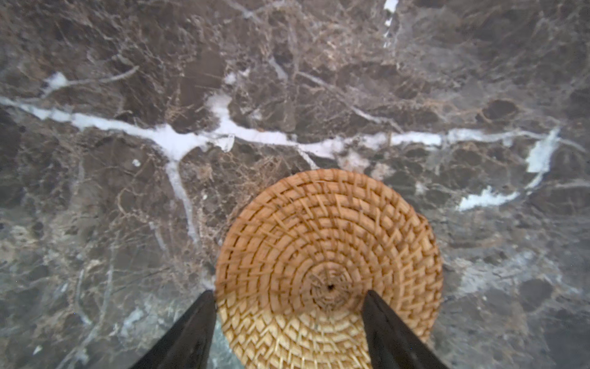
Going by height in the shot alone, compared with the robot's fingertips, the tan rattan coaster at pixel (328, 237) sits higher.
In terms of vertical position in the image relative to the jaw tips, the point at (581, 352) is further down.
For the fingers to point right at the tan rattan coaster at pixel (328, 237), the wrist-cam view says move up.
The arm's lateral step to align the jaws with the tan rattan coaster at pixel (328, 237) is 2.0 cm right.
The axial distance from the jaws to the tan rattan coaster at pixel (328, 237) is 1.4 cm.
